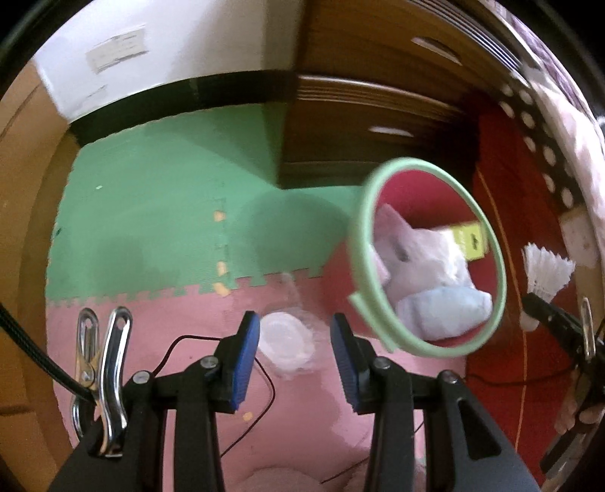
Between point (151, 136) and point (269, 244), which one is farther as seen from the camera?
point (151, 136)

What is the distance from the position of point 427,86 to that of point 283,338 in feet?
1.664

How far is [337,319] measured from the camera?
0.365ft

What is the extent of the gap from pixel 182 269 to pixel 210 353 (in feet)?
0.584

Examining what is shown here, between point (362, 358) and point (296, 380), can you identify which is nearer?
point (362, 358)

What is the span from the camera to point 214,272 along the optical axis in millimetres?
443

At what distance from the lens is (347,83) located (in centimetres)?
25.4

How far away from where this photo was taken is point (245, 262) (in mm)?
457

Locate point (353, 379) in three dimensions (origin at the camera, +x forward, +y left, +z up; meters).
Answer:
(0.072, -0.021, -0.043)

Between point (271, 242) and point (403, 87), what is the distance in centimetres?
38.7

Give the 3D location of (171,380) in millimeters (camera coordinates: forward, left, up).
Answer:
(69, 45, -46)

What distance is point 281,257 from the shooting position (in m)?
0.469

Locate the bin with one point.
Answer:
(377, 197)

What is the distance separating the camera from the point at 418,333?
0.246 meters

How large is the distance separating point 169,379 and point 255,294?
0.373 meters

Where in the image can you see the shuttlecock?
(548, 269)

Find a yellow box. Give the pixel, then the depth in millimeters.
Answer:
[469, 238], 263 millimeters

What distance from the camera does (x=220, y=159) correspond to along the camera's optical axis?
0.527 meters

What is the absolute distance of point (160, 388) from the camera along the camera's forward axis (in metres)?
0.065

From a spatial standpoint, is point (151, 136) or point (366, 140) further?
point (151, 136)
